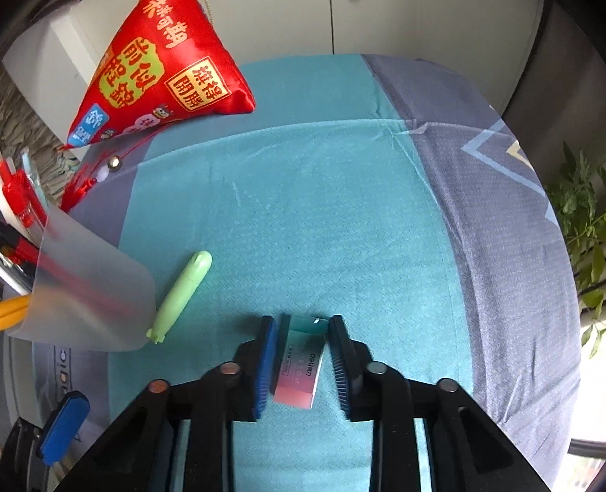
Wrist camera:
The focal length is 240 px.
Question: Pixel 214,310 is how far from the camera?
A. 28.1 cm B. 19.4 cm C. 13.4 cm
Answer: C

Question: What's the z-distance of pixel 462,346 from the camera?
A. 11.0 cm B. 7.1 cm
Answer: A

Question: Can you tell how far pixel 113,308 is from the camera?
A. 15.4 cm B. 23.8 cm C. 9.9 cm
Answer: C

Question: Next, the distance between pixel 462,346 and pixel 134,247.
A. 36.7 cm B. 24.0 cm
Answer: B

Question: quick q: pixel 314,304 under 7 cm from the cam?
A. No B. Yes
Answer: A

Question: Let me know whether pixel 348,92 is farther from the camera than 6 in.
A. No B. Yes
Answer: B

